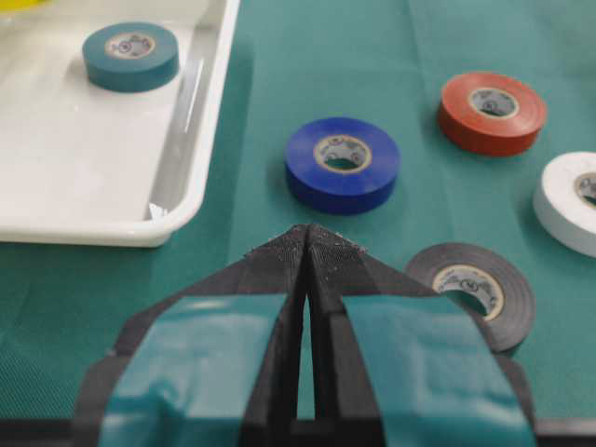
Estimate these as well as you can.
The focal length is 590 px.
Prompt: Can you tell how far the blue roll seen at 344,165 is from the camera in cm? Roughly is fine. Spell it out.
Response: Thirty-seven centimetres.

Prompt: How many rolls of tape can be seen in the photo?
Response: Five rolls

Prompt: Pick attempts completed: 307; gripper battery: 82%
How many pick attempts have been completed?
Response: 307 pick attempts have been completed.

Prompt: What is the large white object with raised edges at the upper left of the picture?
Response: A white tray

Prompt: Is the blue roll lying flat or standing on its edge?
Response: Flat

